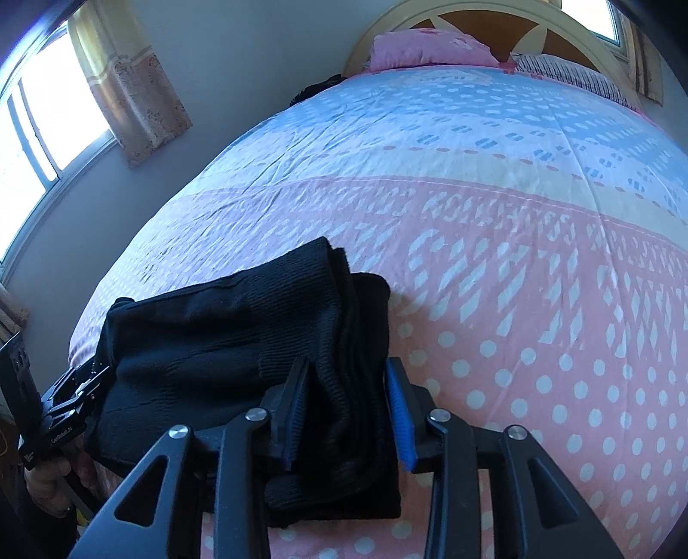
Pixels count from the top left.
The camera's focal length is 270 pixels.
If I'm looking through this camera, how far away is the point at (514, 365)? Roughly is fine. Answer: 5 inches.
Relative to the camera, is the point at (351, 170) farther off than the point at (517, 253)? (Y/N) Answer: Y.
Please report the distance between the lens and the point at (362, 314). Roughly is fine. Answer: 5 inches.
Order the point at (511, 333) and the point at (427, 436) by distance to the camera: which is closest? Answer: The point at (427, 436).
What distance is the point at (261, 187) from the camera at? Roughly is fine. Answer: 13 inches.
